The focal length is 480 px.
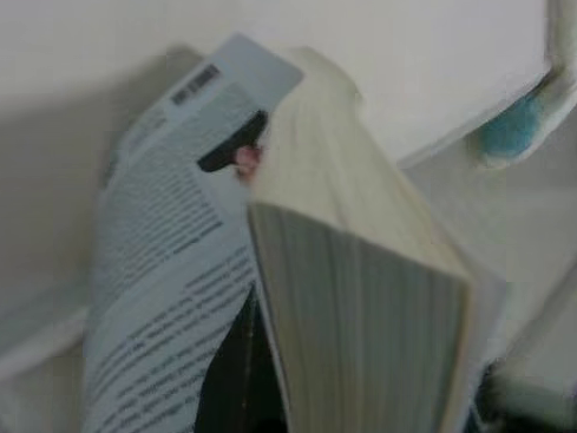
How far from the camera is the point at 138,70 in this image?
0.560 feet

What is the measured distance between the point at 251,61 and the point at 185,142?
0.035m

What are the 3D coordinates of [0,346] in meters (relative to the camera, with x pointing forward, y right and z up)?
(0.185, -0.114, -0.052)

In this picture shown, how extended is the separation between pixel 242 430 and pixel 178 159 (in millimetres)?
102

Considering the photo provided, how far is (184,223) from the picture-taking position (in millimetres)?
132

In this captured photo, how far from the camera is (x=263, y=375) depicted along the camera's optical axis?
69 millimetres

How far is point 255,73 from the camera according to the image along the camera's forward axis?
0.154 metres

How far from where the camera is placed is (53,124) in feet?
0.528

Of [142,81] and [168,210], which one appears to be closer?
[168,210]

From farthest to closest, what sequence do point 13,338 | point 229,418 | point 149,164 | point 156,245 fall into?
point 13,338
point 149,164
point 156,245
point 229,418

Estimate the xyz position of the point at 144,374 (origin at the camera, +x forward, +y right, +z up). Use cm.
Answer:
(10.6, -3.3, -3.6)

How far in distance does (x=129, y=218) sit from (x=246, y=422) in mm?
95

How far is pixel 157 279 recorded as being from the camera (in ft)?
0.403

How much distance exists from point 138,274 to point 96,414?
0.036 m

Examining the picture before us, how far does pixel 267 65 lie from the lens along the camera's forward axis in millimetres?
155

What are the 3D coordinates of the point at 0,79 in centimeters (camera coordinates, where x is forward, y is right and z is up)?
(14.6, -8.9, 4.2)

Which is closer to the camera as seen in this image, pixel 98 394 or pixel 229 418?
pixel 229 418

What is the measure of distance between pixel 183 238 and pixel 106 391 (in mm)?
42

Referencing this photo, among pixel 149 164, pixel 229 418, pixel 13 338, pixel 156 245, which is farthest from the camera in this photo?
pixel 13 338

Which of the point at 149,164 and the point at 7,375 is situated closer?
the point at 149,164

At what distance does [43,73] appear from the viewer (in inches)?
6.01

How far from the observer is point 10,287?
177 mm

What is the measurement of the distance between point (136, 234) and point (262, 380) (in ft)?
0.272
